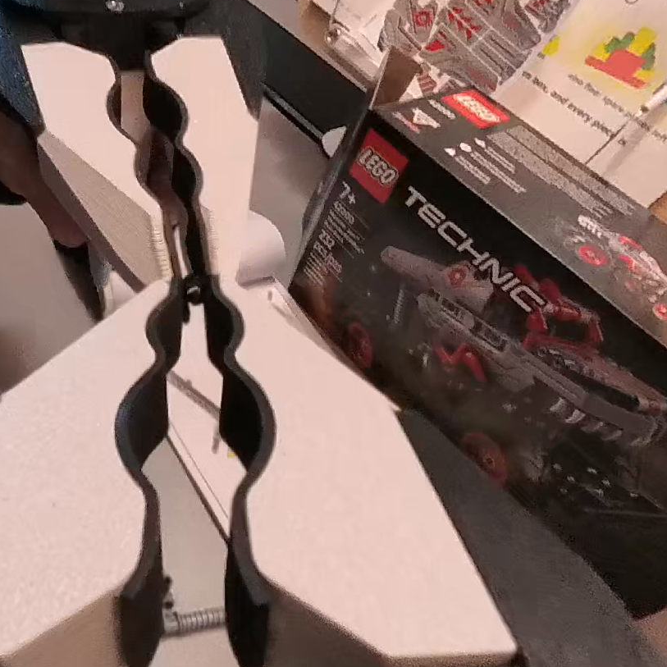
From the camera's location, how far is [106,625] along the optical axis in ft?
0.215

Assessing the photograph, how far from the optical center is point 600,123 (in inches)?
16.88

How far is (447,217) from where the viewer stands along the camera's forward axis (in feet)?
1.151

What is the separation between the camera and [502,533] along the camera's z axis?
0.267 feet

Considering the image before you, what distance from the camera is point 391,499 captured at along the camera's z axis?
3.28 inches

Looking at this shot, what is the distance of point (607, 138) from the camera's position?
1.398 feet

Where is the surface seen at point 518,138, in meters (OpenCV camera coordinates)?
(0.093, -0.106, 0.390)

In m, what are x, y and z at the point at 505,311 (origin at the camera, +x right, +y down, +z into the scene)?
(0.077, -0.011, 0.346)

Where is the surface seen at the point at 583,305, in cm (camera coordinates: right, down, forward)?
(10.3, -1.2, 32.0)

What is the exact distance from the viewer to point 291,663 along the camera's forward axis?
7.2 cm

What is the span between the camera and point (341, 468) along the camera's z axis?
0.086 meters

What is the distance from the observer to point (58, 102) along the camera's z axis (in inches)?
6.91
